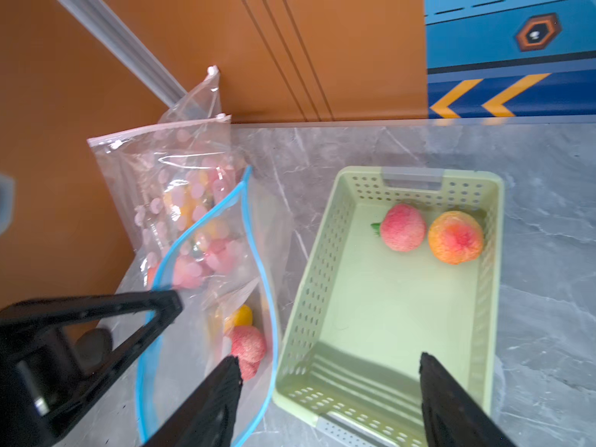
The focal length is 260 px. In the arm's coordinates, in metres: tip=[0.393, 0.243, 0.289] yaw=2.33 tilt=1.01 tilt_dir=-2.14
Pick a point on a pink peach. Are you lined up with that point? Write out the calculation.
Pink peach: at (247, 343)
Going straight down, the gripper lands at: (407, 374)
Error right in the picture ≈ -0.207 m
Error up in the picture ≈ 0.033 m
Picture right, in the arm's axes = (cos(yaw), sin(yaw)) = (cos(2.33), sin(2.33)) = (-0.688, 0.725)
Picture up, in the arm's axes = (-sin(yaw), cos(yaw)) = (-0.725, -0.688)
Move = error right × picture right + error up × picture up = -0.207 × (-0.688, 0.725) + 0.033 × (-0.725, -0.688) = (0.118, -0.173) m
New position = tip + move = (0.393, 0.243) + (0.118, -0.173) = (0.511, 0.070) m
Distance to move = √(0.118² + (-0.173)²) = 0.209 m
Lined up (within 0.02 m)? 0.209 ≥ 0.02, so no
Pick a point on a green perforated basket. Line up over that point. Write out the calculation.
Green perforated basket: at (315, 270)
Going straight down, the gripper lands at: (407, 374)
Error right in the picture ≈ -0.098 m
Error up in the picture ≈ 0.115 m
Picture right, in the arm's axes = (cos(yaw), sin(yaw)) = (cos(2.33), sin(2.33)) = (-0.688, 0.725)
Picture up, in the arm's axes = (-sin(yaw), cos(yaw)) = (-0.725, -0.688)
Move = error right × picture right + error up × picture up = -0.098 × (-0.688, 0.725) + 0.115 × (-0.725, -0.688) = (-0.016, -0.150) m
New position = tip + move = (0.393, 0.243) + (-0.016, -0.150) = (0.377, 0.093) m
Distance to move = √((-0.016)² + (-0.150)²) = 0.151 m
Lined up already (within 0.02 m)? 0.151 ≥ 0.02, so no
